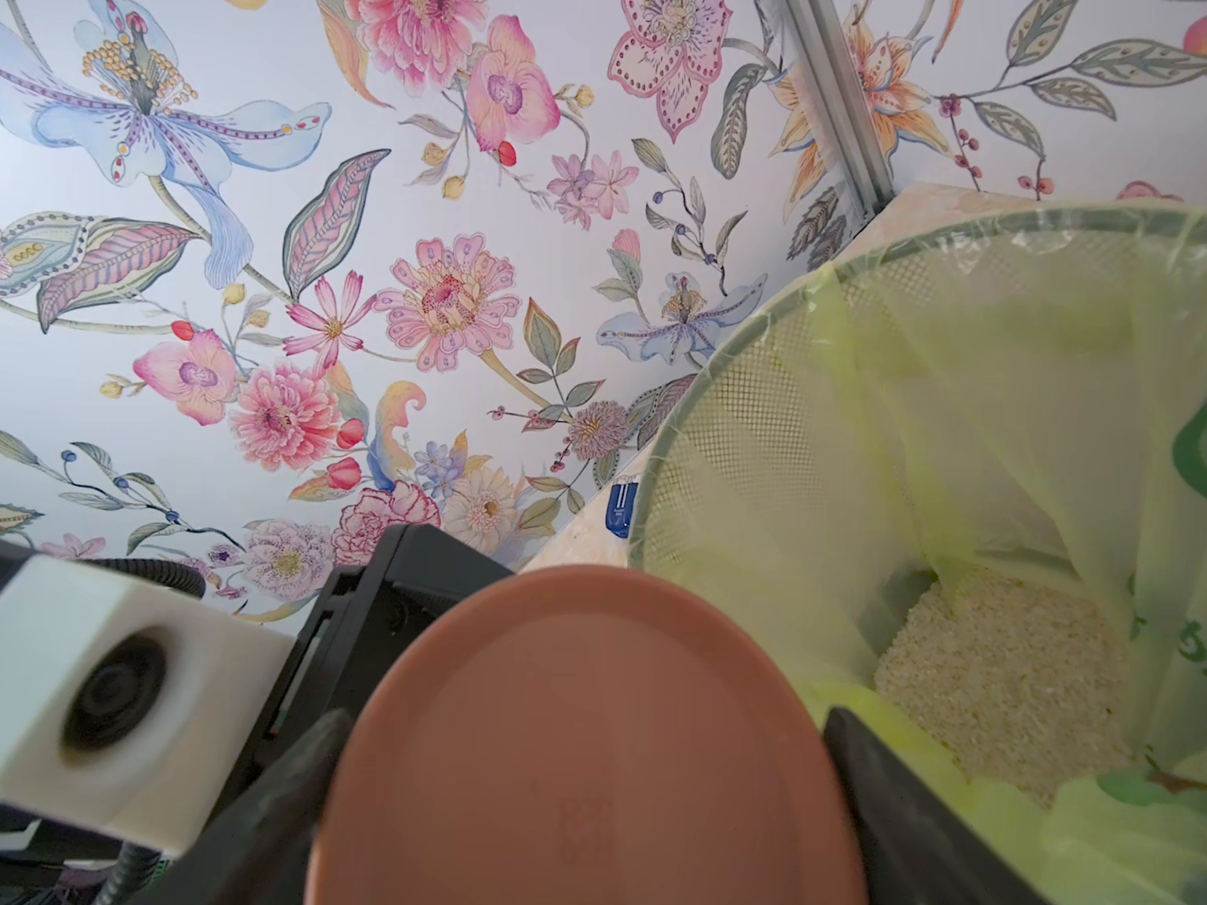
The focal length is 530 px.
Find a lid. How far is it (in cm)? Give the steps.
Position in the image: (589, 778)
Edge pixels: (344, 753), (826, 753)
Size in the image = 826 − 344 = 482 px
Actual size ≈ 7.5 cm
Depth = focal length × actual size ÷ size in the image = 530 × 7.5 ÷ 482 = 8.2 cm
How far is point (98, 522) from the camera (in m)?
0.569
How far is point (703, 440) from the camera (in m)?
0.261
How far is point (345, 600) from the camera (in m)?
0.156
